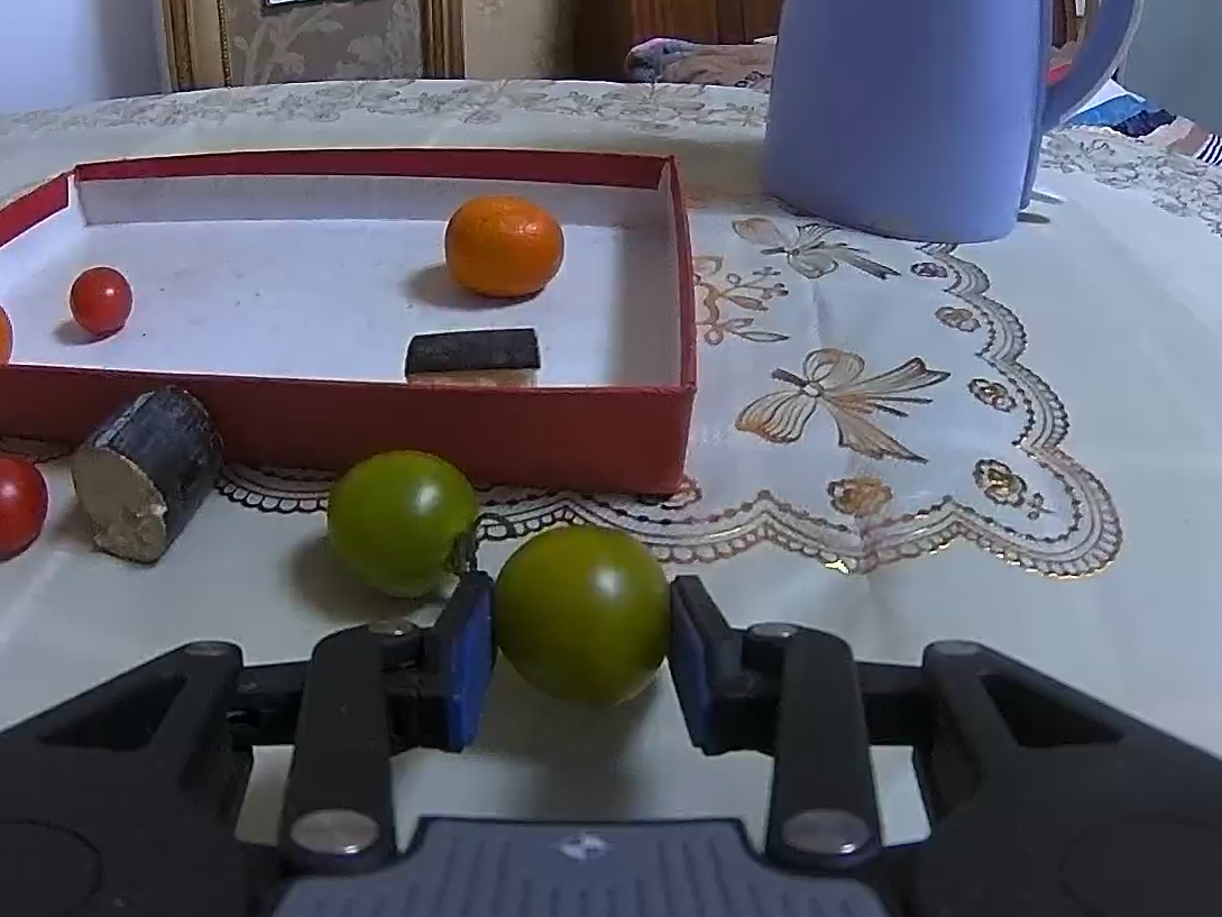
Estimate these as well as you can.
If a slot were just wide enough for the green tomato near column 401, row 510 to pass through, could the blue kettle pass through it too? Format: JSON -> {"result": "no"}
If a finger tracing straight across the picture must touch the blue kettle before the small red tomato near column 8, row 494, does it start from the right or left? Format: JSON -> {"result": "right"}
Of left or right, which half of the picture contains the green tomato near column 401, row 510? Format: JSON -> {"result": "left"}
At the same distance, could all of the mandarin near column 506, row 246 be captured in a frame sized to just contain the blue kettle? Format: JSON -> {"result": "yes"}
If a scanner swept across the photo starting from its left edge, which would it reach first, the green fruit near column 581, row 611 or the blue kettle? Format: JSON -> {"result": "the green fruit"}
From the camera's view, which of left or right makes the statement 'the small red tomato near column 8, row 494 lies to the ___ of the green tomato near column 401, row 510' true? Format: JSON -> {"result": "left"}
